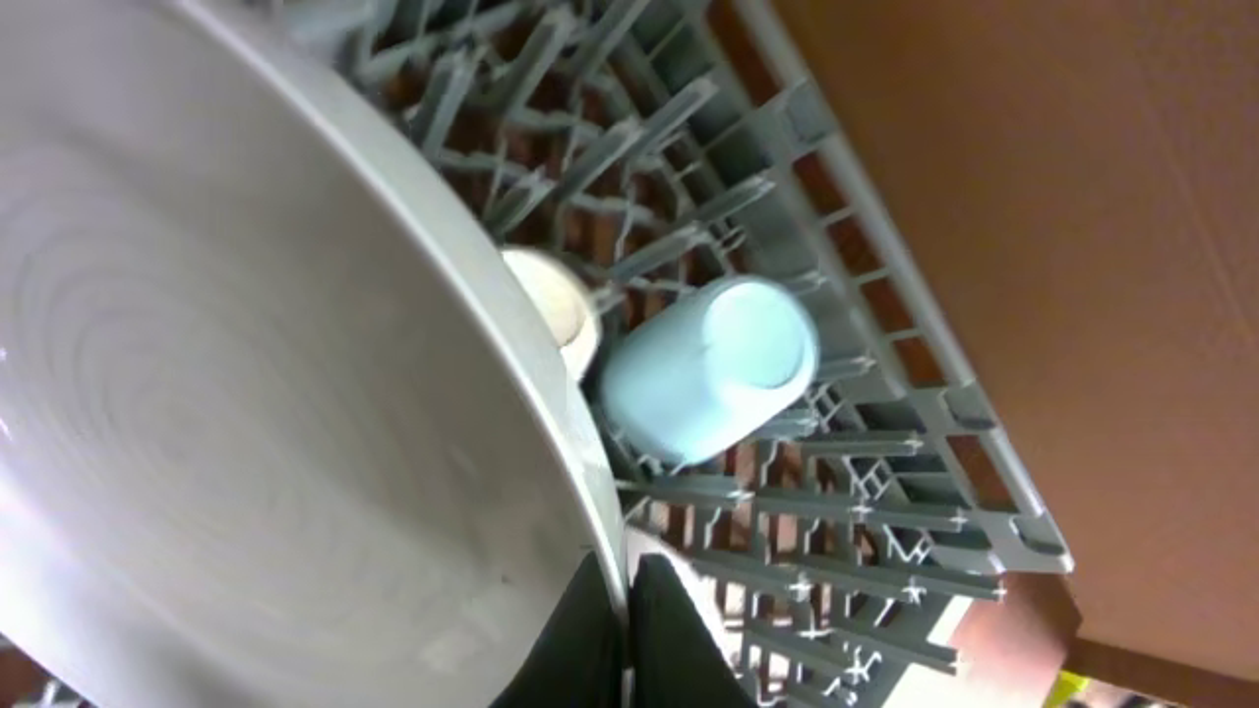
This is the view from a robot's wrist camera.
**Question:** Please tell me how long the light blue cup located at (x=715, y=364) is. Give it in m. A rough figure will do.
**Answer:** approx. 0.10 m

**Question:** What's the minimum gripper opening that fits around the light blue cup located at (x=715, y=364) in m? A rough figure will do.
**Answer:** approx. 0.06 m

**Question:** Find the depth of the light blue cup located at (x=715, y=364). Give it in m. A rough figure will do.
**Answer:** approx. 0.25 m

